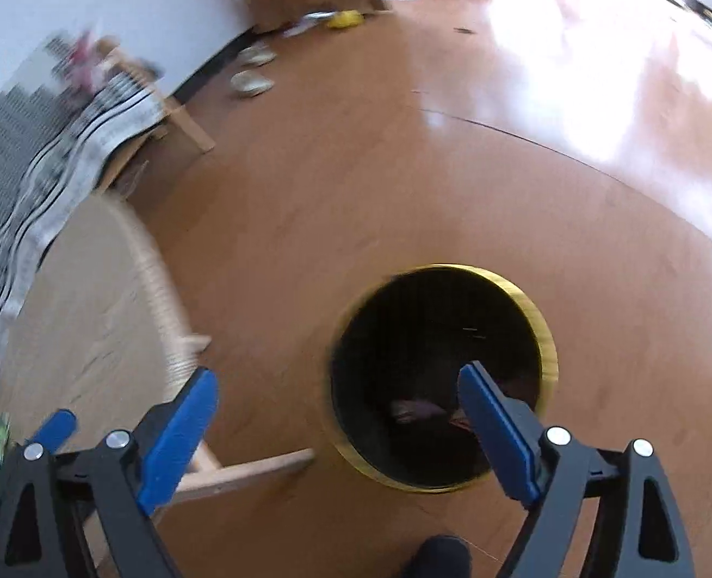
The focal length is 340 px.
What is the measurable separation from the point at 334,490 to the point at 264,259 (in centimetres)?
55.2

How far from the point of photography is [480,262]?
61.8 cm

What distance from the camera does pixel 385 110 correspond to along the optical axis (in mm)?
881

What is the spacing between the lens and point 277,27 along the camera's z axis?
148.6 centimetres

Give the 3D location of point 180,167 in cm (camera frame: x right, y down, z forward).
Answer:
(-71.9, -50.0, 116.9)

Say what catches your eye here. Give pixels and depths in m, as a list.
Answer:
- chair (88,315): 0.268 m

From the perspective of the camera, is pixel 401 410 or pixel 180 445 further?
pixel 401 410

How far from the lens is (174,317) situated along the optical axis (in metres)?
0.230

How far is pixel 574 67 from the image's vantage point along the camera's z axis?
28.76 inches

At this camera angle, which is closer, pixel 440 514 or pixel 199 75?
pixel 440 514

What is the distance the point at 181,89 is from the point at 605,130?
2.015 meters

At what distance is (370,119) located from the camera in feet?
2.898

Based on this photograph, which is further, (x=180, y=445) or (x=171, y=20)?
(x=171, y=20)

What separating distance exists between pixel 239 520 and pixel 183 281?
66.6cm

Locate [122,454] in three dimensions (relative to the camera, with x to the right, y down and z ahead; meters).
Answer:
(-0.056, 0.041, 0.059)

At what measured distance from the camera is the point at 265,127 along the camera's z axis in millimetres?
1052

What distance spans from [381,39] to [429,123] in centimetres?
65.1

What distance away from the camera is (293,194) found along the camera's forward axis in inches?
33.69
